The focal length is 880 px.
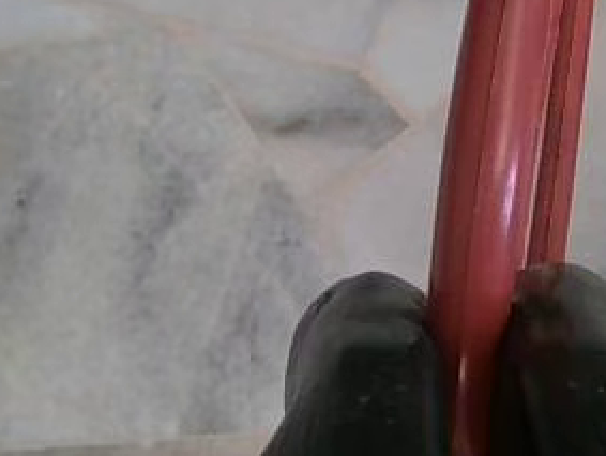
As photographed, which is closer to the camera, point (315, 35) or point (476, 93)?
point (476, 93)

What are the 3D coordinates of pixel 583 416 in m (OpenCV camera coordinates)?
(0.022, 0.014, 0.065)

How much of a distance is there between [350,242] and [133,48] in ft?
0.741

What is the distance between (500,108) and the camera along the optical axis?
0.263 feet

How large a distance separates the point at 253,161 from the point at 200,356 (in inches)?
6.23

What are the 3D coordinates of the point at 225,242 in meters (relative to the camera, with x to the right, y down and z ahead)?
(-0.058, 0.012, 0.687)

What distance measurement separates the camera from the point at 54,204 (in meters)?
0.713

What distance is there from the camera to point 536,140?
0.083 meters

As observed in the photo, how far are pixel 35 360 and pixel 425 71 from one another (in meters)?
0.384

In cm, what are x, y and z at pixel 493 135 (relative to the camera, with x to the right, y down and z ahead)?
(1.8, -0.9, 8.0)

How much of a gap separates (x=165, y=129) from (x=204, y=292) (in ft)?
0.425

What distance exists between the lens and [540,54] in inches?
3.19

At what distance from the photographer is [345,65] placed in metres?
0.664

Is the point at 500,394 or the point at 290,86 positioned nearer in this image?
the point at 500,394

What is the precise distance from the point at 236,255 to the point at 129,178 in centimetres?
10.4

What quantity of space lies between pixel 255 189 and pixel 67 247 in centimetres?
15.9

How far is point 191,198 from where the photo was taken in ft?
2.266

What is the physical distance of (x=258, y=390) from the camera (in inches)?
27.00

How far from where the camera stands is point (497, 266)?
0.081m

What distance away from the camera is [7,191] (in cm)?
72.1
